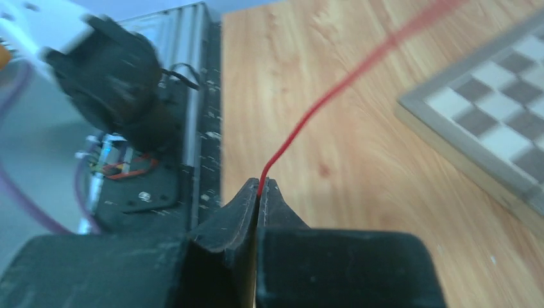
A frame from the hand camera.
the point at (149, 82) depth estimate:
0.259 m
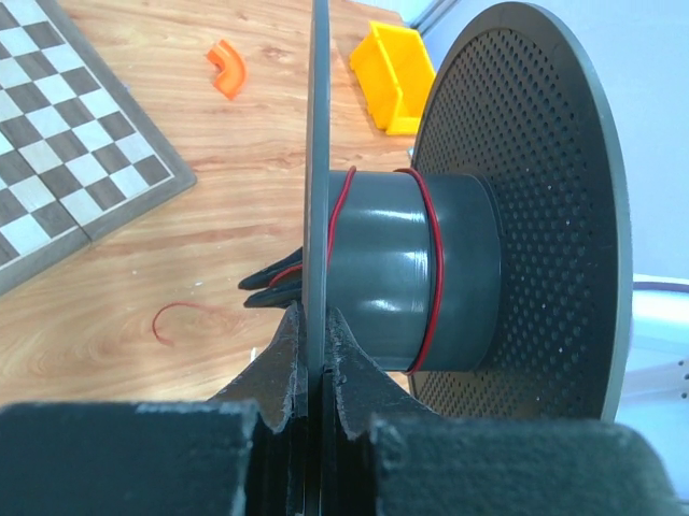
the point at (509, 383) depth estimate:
0.140 m
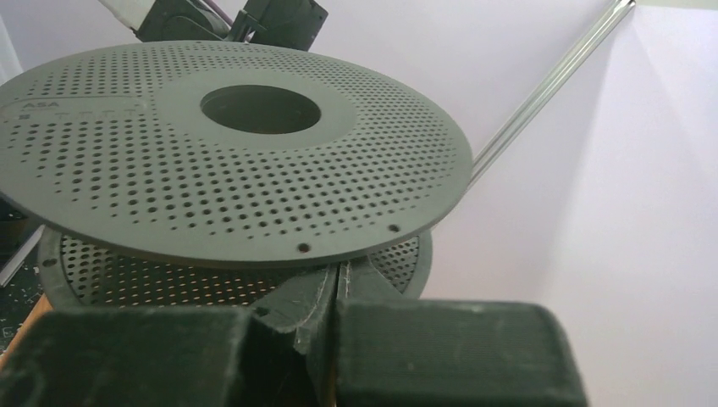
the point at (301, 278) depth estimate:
0.097 m
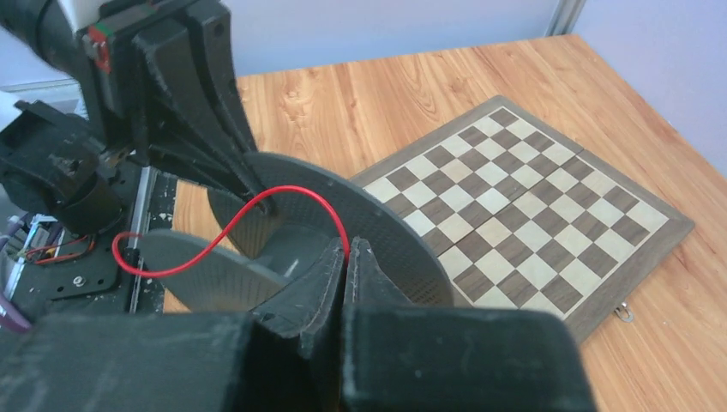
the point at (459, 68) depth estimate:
0.621 m
